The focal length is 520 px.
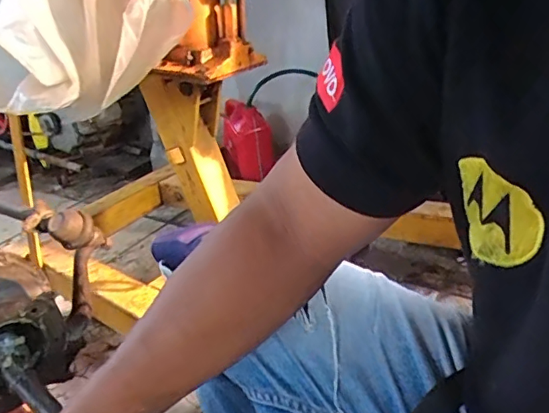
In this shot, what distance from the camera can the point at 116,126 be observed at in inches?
70.60

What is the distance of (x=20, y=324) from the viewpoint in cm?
59.4

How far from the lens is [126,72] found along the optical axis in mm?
710

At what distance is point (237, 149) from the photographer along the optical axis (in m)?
1.567

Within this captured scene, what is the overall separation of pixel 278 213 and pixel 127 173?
165.8 cm

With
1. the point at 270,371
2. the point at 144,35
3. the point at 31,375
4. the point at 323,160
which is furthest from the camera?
the point at 144,35

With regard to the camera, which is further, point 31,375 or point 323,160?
point 31,375

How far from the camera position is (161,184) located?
1.390 metres

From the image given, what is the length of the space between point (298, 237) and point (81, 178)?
1.624 metres

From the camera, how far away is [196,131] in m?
0.958

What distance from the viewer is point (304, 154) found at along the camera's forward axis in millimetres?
330

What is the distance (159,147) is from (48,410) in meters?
1.159

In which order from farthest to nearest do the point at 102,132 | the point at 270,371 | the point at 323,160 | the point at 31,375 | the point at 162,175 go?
the point at 102,132, the point at 162,175, the point at 31,375, the point at 270,371, the point at 323,160

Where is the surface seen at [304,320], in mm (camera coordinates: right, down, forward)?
(26, 99, 447)

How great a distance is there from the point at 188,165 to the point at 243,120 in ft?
1.809

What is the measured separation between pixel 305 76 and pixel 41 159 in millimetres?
1021

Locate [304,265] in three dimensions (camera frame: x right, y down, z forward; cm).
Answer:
(2.1, 4.2, 36.5)

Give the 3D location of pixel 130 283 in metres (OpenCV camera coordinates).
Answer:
(-0.267, 0.142, 0.957)

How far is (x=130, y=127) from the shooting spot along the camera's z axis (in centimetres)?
183.0

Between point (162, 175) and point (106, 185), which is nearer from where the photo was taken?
point (162, 175)

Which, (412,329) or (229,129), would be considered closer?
(412,329)

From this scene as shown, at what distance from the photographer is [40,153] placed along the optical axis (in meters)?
1.815

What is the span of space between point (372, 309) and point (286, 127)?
1.219m
